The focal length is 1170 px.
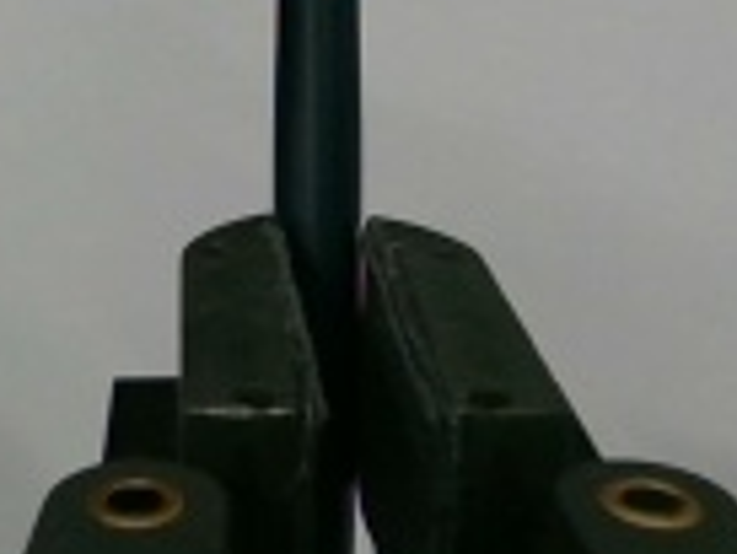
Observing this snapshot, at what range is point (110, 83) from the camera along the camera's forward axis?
37.5 centimetres

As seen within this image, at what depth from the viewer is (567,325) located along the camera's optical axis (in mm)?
284

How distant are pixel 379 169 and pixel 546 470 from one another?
26.1cm

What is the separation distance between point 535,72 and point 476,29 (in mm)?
31

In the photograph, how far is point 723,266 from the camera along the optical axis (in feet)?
0.97

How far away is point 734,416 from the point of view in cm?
26.2

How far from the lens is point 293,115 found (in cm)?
8.8

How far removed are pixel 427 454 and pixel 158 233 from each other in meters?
0.25

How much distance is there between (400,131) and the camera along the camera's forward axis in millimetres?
345

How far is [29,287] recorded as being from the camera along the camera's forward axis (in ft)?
0.99

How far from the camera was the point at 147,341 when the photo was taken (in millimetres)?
286

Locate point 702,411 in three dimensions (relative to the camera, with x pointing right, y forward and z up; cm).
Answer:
(7.0, 26.3, -2.9)

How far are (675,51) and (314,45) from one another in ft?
0.99

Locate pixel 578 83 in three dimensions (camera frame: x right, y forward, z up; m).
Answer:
(0.061, 0.358, 0.058)

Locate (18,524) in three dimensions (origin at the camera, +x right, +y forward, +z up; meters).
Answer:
(-0.076, 0.247, -0.054)

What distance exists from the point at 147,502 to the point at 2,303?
0.805 ft

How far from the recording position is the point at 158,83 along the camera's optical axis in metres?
0.37

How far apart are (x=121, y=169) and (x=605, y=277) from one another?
0.14 metres
